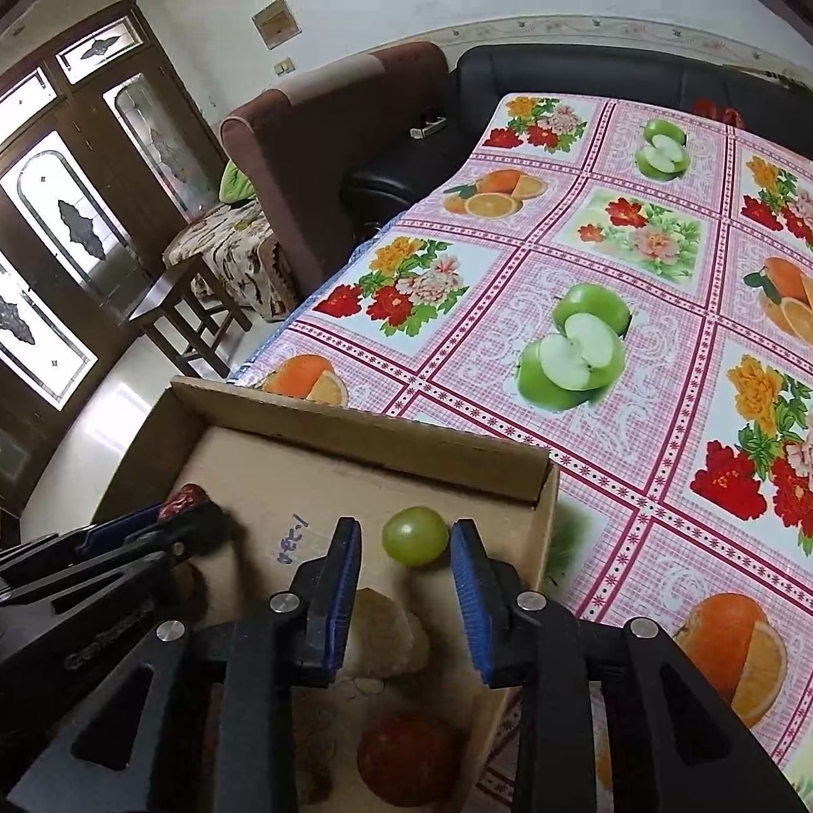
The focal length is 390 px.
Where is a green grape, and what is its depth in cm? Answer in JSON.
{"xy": [414, 536], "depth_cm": 13.0}
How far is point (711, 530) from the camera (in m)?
0.114
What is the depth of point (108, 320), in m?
2.157
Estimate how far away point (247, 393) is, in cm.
16.6
